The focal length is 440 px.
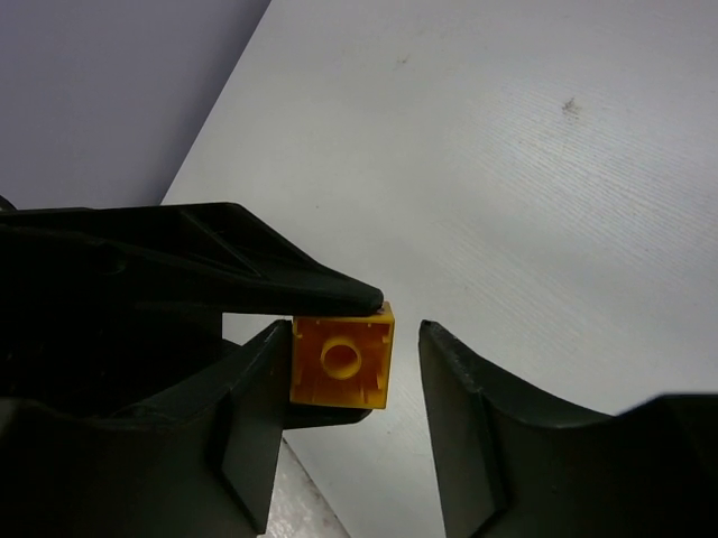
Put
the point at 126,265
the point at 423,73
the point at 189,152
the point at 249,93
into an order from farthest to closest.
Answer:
the point at 189,152, the point at 249,93, the point at 423,73, the point at 126,265

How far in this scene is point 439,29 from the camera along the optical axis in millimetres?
465

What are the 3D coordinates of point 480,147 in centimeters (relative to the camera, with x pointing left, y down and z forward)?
(-11.9, -11.3, 41.7)

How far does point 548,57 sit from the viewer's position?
1.291 ft

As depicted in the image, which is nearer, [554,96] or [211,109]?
[554,96]

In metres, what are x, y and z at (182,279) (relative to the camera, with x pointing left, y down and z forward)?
(0.050, 0.004, 0.129)

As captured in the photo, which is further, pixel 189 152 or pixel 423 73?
pixel 189 152

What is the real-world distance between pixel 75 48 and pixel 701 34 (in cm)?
67.8

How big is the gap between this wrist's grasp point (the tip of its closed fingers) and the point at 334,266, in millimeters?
347

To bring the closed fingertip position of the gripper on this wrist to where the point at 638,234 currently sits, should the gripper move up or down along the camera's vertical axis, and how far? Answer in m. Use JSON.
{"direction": "up", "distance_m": 0.045}

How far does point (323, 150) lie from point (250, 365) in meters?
0.462

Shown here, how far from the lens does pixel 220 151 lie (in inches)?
25.68

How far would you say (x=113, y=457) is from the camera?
4.7 cm

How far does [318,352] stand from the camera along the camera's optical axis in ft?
0.458

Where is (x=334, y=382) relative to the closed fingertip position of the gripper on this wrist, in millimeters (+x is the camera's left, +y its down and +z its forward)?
(7, 16, -8)

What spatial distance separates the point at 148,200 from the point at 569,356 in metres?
0.688

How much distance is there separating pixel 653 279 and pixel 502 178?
0.147 metres

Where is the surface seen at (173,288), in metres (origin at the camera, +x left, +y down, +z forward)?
(0.053, 0.006, 0.129)

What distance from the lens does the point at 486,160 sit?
1.350ft

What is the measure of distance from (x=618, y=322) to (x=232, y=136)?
1.777ft

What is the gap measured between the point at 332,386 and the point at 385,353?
0.065ft

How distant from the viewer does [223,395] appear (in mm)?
83

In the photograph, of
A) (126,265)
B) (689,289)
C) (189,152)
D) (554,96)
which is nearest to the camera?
(126,265)

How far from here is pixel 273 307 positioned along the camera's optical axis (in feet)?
0.432

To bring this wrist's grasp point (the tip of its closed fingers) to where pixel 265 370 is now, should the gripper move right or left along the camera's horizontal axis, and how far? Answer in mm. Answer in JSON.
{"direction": "left", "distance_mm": 22}

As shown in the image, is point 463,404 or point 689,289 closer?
point 463,404

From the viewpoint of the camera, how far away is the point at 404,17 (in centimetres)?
49.5
